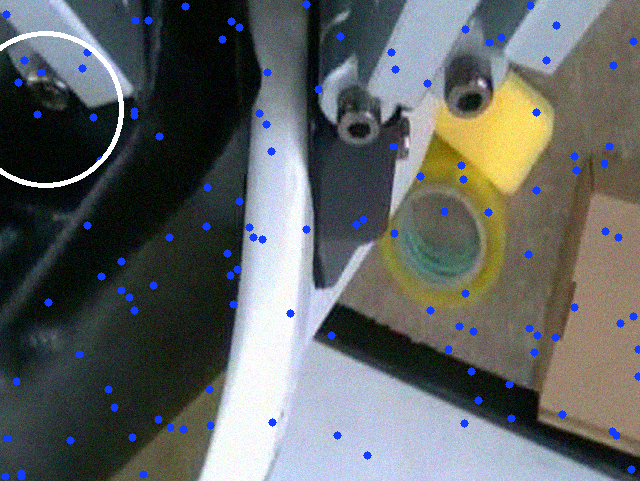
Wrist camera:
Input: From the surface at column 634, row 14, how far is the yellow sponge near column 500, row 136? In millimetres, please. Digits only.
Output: 119
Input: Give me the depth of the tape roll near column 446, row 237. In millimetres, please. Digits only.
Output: 523
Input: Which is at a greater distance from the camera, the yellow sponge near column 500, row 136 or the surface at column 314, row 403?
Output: surface at column 314, row 403
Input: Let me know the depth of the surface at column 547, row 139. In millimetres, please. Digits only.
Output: 443
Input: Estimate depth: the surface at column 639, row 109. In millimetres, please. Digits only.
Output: 425
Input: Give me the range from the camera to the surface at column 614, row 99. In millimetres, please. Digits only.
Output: 430
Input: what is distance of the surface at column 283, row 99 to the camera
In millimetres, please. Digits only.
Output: 94
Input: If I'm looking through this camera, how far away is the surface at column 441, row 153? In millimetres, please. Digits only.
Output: 480
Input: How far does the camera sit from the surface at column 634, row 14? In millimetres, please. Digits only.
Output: 404
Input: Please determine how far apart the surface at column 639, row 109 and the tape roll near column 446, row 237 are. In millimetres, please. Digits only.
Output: 183
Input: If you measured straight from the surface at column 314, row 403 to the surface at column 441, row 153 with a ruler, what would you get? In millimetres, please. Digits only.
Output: 220
